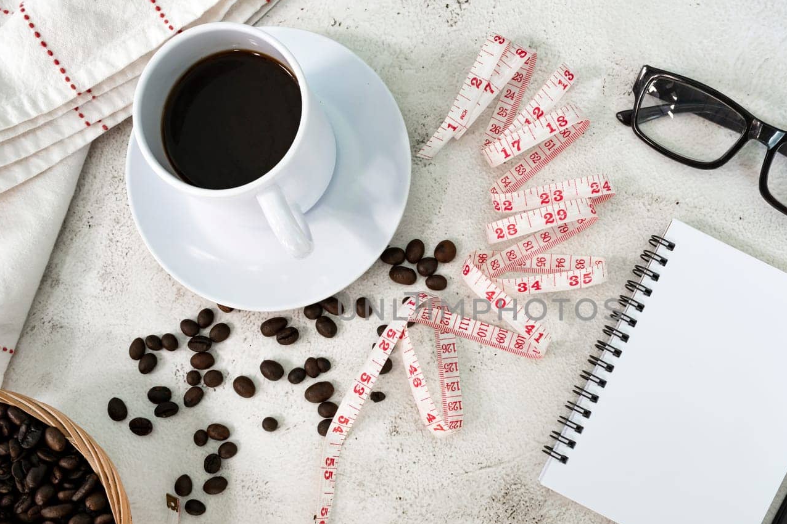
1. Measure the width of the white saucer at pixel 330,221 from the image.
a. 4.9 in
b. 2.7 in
a
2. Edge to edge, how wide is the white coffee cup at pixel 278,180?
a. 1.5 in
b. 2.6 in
b
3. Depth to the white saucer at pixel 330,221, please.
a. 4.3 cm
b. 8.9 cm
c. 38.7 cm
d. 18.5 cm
c
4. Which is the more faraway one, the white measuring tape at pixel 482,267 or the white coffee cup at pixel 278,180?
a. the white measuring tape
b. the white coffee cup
a
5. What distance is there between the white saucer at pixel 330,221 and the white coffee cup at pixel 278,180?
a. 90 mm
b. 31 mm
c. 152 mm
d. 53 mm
d
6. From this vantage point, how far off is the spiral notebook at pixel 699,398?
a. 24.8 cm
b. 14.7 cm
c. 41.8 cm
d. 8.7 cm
c
